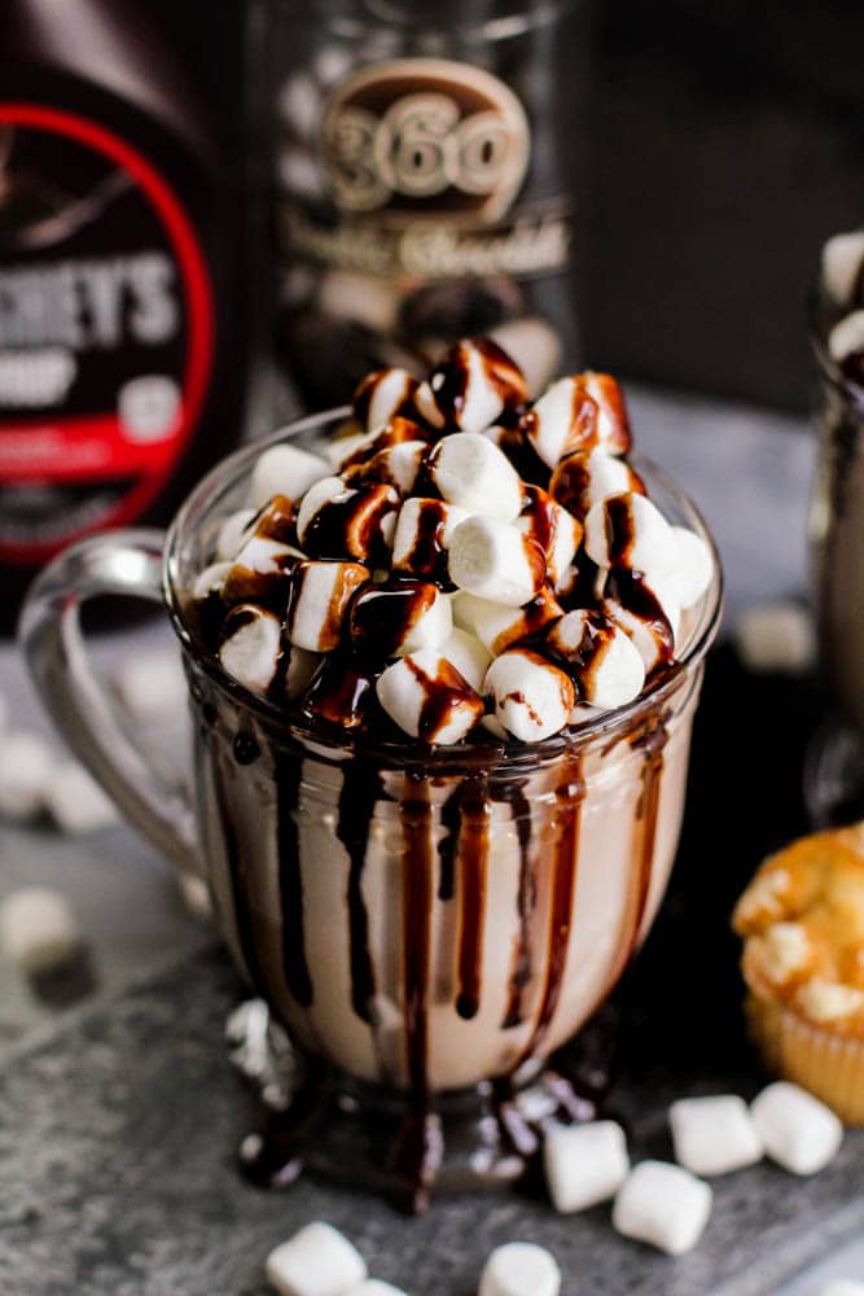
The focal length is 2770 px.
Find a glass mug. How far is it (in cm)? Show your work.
Pixel: (390, 865)
Opposite edges: (86, 541), (571, 1111)
Span in pixels = sqrt((571 - 86)^2 + (1111 - 541)^2) = 748 px
Physical span ≈ 12.0 cm
Depth = focal length * physical span / span in pixels = 2770 * 12.0 / 748 = 44.4 cm
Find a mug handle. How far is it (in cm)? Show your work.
Pixel: (86, 691)
Opposite edges: (68, 548), (181, 870)
Span in pixels = sqrt((181 - 68)^2 + (870 - 548)^2) = 341 px
Physical span ≈ 5.9 cm
Depth = focal length * physical span / span in pixels = 2770 * 5.9 / 341 = 47.9 cm
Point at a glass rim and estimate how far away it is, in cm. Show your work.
Pixel: (415, 748)
Opposite edges: (162, 585), (679, 682)
Span in pixels = sqrt((679 - 162)^2 + (682 - 585)^2) = 526 px
Physical span ≈ 8.0 cm
Depth = focal length * physical span / span in pixels = 2770 * 8.0 / 526 = 42.1 cm
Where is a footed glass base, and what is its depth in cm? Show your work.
Pixel: (407, 1121)
Opposite edges: (244, 1141), (597, 1110)
Span in pixels = sqrt((597 - 244)^2 + (1141 - 1110)^2) = 354 px
Physical span ≈ 6.3 cm
Depth = focal length * physical span / span in pixels = 2770 * 6.3 / 354 = 49.3 cm
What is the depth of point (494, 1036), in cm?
45.7
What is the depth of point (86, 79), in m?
0.563
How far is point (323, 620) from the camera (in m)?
0.416
